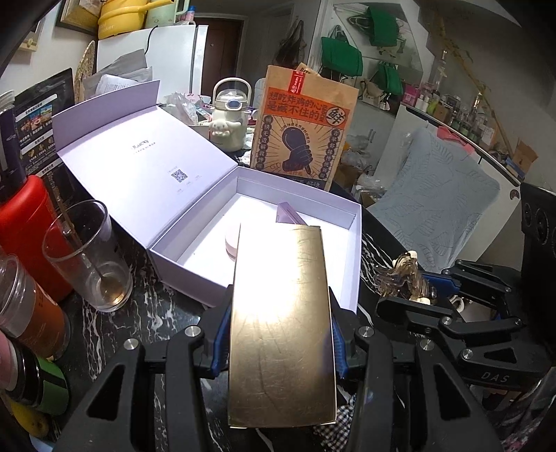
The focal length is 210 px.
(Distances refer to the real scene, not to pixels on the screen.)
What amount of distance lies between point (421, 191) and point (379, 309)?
2.613 feet

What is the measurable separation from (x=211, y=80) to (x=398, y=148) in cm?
316.0

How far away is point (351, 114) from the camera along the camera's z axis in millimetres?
294

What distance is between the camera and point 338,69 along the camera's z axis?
4.540ft

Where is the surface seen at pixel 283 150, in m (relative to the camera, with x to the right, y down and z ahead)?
(0.010, -0.142, 0.337)

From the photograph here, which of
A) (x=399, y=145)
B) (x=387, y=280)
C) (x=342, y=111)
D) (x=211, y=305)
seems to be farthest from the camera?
(x=399, y=145)

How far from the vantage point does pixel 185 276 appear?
201 mm

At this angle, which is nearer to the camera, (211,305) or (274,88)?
(211,305)

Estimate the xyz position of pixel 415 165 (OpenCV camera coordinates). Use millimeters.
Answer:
(565, -284, 703)

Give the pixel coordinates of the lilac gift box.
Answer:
(348, 282)

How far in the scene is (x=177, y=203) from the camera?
242 mm

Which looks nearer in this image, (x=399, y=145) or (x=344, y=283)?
(x=344, y=283)

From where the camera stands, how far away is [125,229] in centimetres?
18.7

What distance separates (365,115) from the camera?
189.9cm

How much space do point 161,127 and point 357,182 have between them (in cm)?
162.6

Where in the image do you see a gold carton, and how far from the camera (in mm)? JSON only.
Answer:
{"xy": [281, 327], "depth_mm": 83}

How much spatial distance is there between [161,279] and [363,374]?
24.2 cm

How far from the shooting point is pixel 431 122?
3.593 feet

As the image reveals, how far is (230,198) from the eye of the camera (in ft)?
1.197
